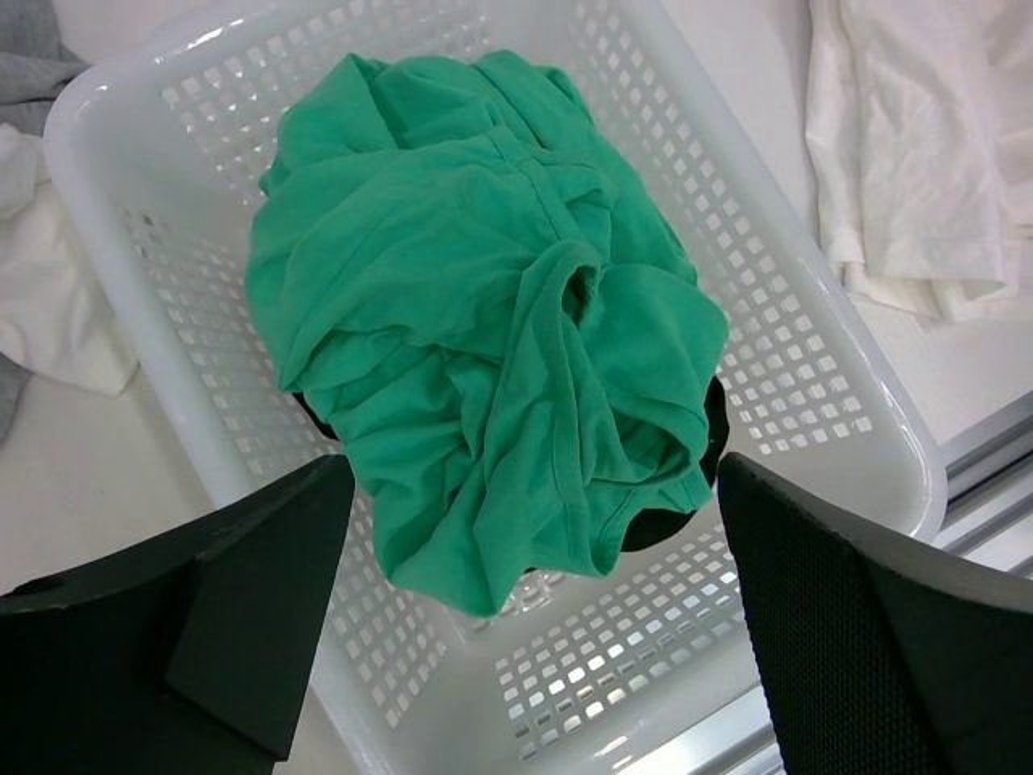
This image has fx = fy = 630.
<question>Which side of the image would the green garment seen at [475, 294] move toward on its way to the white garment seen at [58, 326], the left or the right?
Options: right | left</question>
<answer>left</answer>
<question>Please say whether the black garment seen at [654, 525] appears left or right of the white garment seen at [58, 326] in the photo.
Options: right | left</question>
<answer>right</answer>
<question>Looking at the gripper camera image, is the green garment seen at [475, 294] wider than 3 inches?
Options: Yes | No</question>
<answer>Yes</answer>
